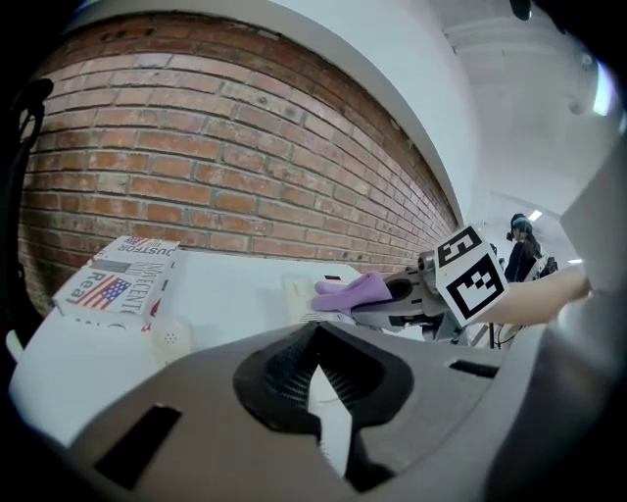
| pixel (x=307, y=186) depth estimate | 45.4 cm |
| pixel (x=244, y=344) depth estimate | 6.6 cm |
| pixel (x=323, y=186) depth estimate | 48.2 cm |
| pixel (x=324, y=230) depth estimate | 55.2 cm |
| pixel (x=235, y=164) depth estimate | 33.0 cm |
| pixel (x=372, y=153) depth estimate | 52.4 cm |
